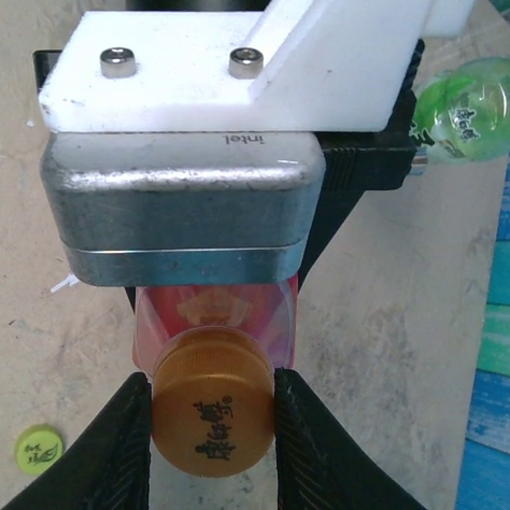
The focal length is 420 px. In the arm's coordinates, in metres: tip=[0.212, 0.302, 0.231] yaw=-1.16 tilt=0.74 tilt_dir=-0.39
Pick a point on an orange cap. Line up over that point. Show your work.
Orange cap: at (213, 385)
Spot straight below the gripper: (214, 393)
Offset right in the image ≈ -0.005 m
Offset up in the image ≈ 0.004 m
Image right, in the arm's axes = (cos(yaw), sin(yaw)) = (cos(-1.16), sin(-1.16)) = (0.399, -0.917)
Image up, in the arm's axes = (-sin(yaw), cos(yaw)) = (0.917, 0.399)
Move = offset right × image right + offset up × image up = -0.005 × (0.399, -0.917) + 0.004 × (0.917, 0.399) = (0.002, 0.006) m
Goal = tip + move = (0.212, 0.302) + (0.002, 0.006) = (0.214, 0.308) m
Distance to move = √(0.002² + 0.006²) = 0.006 m
Already lined up (within 0.02 m)? 0.006 < 0.02, so yes
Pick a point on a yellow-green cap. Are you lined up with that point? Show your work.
Yellow-green cap: at (39, 448)
Spot straight below the gripper: (214, 393)
Offset right in the image ≈ -0.002 m
Offset up in the image ≈ -0.097 m
Image right, in the arm's axes = (cos(yaw), sin(yaw)) = (cos(-1.16), sin(-1.16)) = (0.399, -0.917)
Image up, in the arm's axes = (-sin(yaw), cos(yaw)) = (0.917, 0.399)
Move = offset right × image right + offset up × image up = -0.002 × (0.399, -0.917) + (-0.097) × (0.917, 0.399) = (-0.090, -0.037) m
Goal = tip + move = (0.212, 0.302) + (-0.090, -0.037) = (0.122, 0.265) m
Distance to move = √((-0.090)² + (-0.037)²) = 0.097 m
Lined up (within 0.02 m)? 0.097 ≥ 0.02, so no
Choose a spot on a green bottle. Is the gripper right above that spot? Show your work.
Green bottle: at (479, 111)
Spot straight below the gripper: (214, 393)
Offset right in the image ≈ 0.232 m
Offset up in the image ≈ 0.118 m
Image right, in the arm's axes = (cos(yaw), sin(yaw)) = (cos(-1.16), sin(-1.16)) = (0.399, -0.917)
Image up, in the arm's axes = (-sin(yaw), cos(yaw)) = (0.917, 0.399)
Move = offset right × image right + offset up × image up = 0.232 × (0.399, -0.917) + 0.118 × (0.917, 0.399) = (0.201, -0.166) m
Goal = tip + move = (0.212, 0.302) + (0.201, -0.166) = (0.413, 0.136) m
Distance to move = √(0.201² + (-0.166)²) = 0.261 m
Lined up (within 0.02 m)? 0.261 ≥ 0.02, so no
